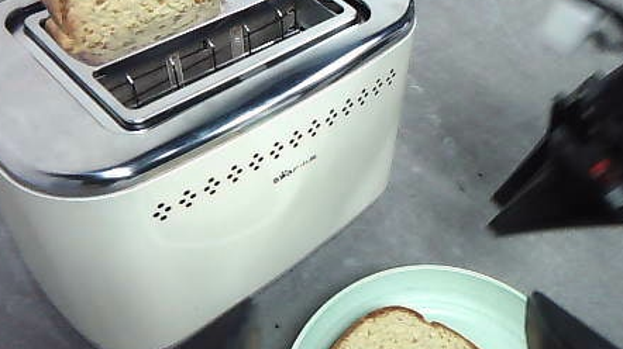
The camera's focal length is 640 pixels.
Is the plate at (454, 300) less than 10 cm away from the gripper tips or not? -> No.
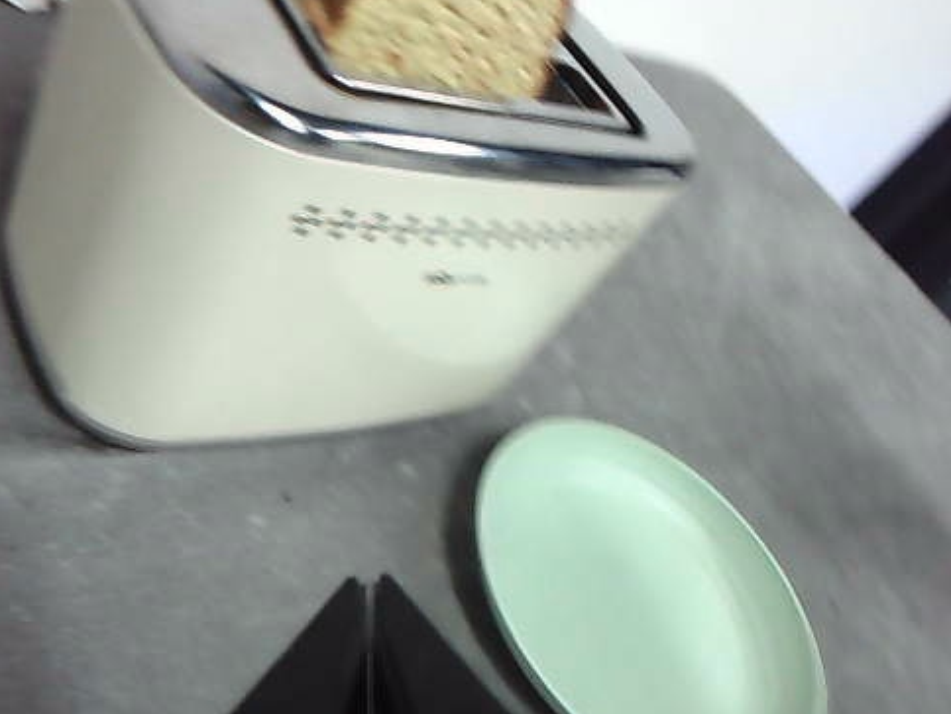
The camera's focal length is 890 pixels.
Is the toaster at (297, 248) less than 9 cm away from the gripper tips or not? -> No.
